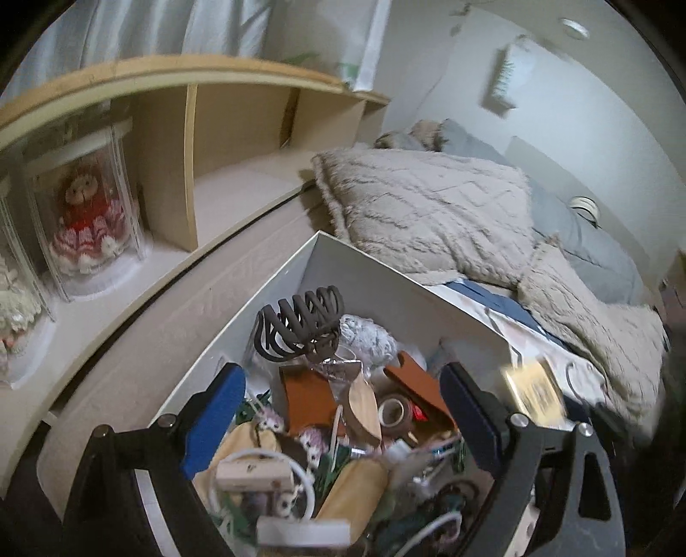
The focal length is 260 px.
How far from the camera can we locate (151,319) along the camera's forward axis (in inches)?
11.41

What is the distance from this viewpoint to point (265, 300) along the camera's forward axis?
0.216 metres

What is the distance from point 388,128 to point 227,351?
1.195 metres

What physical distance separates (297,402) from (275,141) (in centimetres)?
87.5

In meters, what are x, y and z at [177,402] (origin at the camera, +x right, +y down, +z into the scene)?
(-0.097, 0.065, 0.126)

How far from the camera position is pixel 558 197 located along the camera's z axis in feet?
2.291

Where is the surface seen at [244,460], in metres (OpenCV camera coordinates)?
(-0.071, 0.123, 0.158)

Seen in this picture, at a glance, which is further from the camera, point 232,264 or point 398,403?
point 232,264

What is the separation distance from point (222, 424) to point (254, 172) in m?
0.682

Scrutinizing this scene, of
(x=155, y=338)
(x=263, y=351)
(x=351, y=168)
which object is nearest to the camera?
(x=263, y=351)

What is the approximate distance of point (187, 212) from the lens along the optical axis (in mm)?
304

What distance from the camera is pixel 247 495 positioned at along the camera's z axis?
0.148 m

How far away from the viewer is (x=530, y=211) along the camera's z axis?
65.4cm

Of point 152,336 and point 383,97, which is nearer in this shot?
point 152,336

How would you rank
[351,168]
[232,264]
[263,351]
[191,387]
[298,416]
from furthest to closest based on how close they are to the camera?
[351,168], [232,264], [263,351], [298,416], [191,387]

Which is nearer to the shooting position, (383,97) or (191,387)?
(191,387)

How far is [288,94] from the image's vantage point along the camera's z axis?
69.4cm

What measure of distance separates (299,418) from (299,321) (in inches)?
3.36

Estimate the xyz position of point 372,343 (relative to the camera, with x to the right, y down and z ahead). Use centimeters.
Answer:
(3.7, 5.6, 29.6)

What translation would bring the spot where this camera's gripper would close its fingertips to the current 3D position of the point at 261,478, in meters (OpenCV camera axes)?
(-0.054, 0.093, 0.014)

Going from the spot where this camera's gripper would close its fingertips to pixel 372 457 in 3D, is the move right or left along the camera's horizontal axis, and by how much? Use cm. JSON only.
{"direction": "right", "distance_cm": 2.7}

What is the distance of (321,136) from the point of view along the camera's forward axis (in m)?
0.811

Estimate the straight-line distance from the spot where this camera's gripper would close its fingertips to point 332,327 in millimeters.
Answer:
118

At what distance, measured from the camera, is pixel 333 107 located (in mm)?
732

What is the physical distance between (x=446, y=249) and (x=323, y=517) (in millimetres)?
484

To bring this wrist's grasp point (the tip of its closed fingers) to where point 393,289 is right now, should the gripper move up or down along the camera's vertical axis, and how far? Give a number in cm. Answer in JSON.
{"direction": "up", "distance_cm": 4.0}

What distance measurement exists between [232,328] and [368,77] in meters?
0.701
